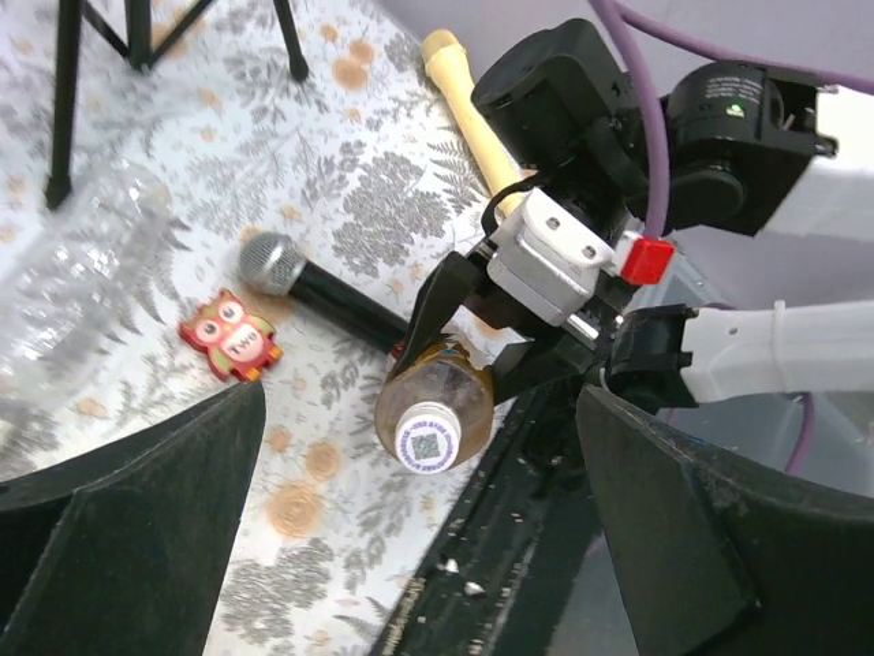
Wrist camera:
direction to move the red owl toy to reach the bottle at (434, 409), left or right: right
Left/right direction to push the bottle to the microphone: left.
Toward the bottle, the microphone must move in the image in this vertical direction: down.
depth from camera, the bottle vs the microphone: closer
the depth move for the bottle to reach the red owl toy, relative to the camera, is farther
